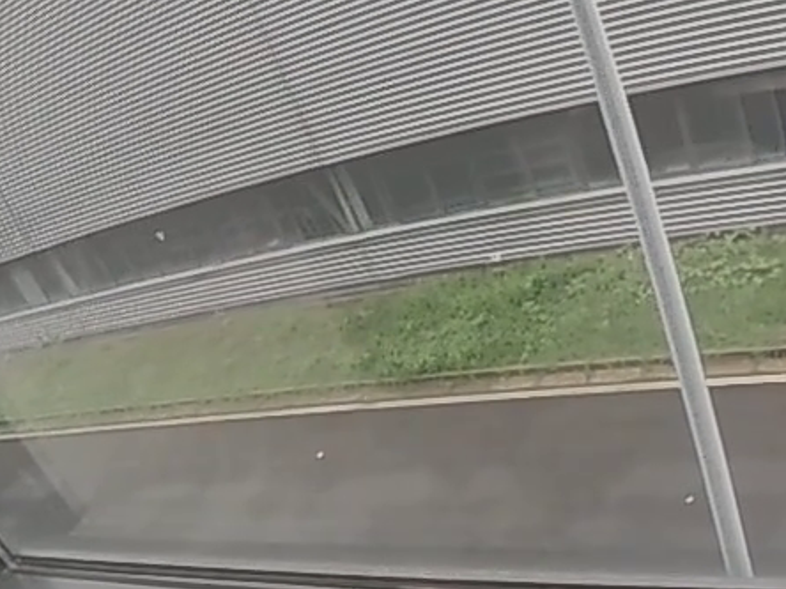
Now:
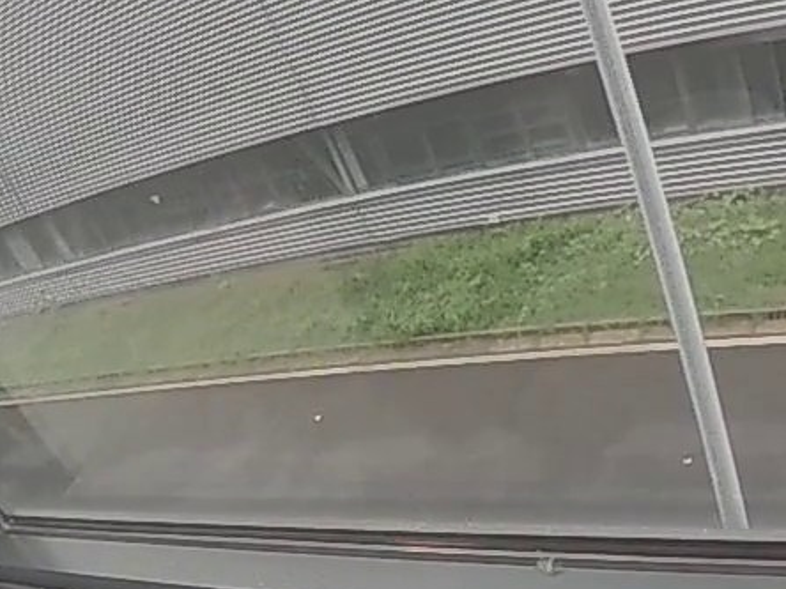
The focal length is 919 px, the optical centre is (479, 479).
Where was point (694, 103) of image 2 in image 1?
[696, 143]
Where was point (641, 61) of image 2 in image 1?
[644, 101]
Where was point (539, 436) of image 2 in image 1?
[541, 474]
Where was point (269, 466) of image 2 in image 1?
[273, 503]
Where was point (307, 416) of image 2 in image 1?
[310, 454]
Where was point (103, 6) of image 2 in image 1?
[110, 46]
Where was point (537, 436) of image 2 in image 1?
[540, 474]
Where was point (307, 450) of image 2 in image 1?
[310, 487]
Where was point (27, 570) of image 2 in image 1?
out of view
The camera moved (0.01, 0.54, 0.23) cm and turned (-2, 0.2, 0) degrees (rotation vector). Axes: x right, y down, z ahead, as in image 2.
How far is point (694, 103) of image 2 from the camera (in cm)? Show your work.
Same point in image 1: (696, 143)
Lens distortion: too large to triangulate
Estimated depth ≈ 51.5 cm
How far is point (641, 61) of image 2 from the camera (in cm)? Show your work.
Same point in image 1: (644, 101)
Lens distortion: too large to triangulate
Estimated depth ≈ 50.8 cm
